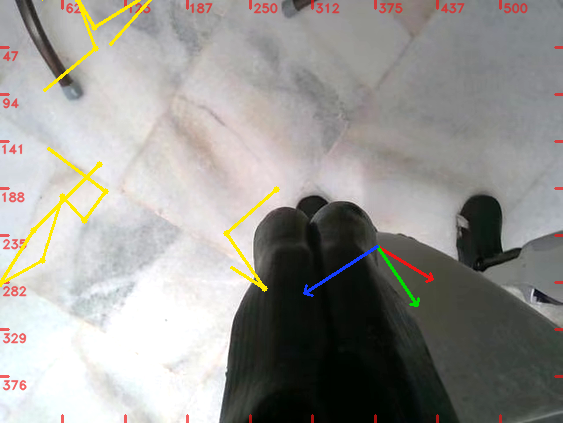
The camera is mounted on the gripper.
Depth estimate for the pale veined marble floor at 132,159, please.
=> Looking through the camera, the pale veined marble floor at 132,159 is about 63.0 cm away.
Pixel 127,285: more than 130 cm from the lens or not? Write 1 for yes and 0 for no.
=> 0
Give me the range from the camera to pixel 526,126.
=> The z-distance from the camera to pixel 526,126 is 60.5 cm.
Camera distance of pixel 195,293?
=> From where the picture was taken, pixel 195,293 is about 64.5 cm away.
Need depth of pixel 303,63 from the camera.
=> The camera's distance to pixel 303,63 comes out to 61.0 cm.
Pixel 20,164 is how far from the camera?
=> Seen from the camera, pixel 20,164 lies at a depth of 63.8 cm.
